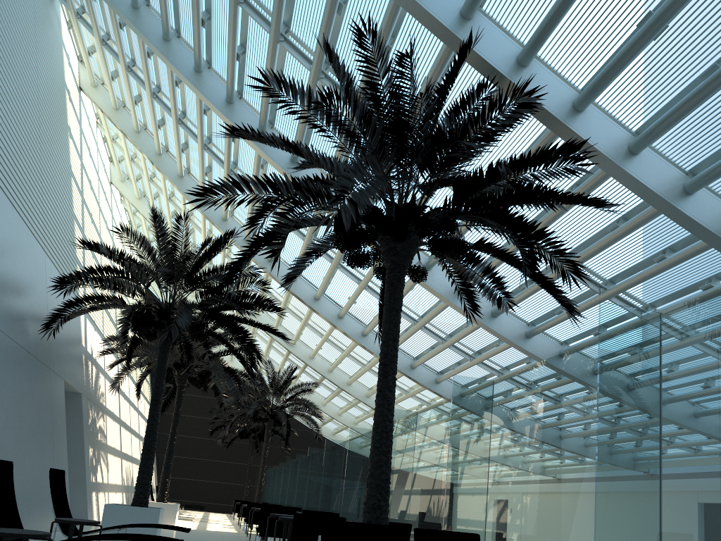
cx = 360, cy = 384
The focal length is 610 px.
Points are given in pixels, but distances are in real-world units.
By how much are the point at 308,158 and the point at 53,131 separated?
411 inches

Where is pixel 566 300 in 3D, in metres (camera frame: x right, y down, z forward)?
(2.76, -1.13, 8.24)

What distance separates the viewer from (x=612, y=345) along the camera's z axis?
442 cm

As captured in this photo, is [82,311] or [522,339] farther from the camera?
[522,339]

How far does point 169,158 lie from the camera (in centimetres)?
1941

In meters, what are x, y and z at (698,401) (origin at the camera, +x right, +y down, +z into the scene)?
(2.25, 0.11, 4.08)

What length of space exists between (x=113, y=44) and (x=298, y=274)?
11823 millimetres

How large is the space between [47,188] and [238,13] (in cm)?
594

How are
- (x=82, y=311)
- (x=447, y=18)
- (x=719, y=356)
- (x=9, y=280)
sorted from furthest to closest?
(x=82, y=311), (x=9, y=280), (x=447, y=18), (x=719, y=356)

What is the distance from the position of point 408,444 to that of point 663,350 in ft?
18.8

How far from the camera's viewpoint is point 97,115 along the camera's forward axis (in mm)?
22309

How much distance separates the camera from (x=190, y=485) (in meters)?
35.8

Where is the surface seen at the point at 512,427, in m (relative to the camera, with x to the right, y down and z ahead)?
(1.65, 0.47, 6.63)

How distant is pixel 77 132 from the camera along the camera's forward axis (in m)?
18.1

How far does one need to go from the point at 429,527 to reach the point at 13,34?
12126mm

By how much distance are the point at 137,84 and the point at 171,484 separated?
23.4 meters

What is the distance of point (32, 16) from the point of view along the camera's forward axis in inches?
534

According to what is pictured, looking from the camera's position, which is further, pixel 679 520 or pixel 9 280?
pixel 9 280

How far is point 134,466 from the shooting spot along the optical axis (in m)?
25.4

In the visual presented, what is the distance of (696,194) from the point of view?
8.48 metres

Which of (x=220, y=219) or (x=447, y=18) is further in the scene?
(x=220, y=219)

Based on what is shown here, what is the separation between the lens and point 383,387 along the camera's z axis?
24.6 feet

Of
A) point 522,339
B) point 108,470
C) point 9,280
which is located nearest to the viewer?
point 9,280
